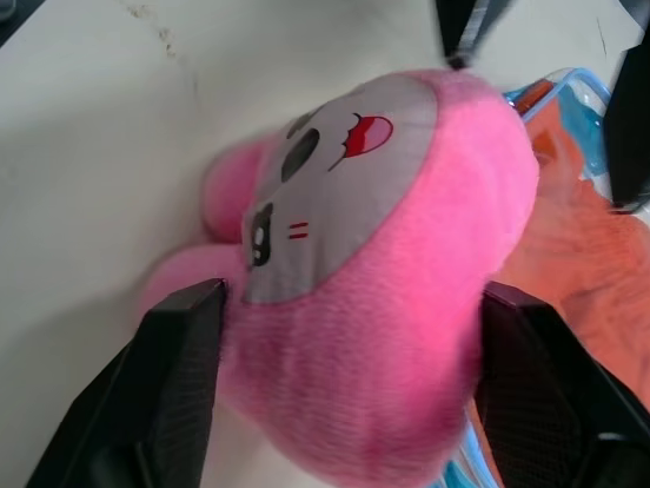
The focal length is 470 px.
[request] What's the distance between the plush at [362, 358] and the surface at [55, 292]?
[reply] About 8.8 cm apart.
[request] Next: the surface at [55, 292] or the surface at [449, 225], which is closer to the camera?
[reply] The nearer one is the surface at [449, 225].
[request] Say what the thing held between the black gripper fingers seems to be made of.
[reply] soft, fuzzy fabric
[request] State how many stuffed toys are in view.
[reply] just one
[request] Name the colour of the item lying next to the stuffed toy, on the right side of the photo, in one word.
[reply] orange
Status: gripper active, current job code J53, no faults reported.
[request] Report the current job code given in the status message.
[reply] J53
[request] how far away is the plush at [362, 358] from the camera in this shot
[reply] That's 7.6 cm.
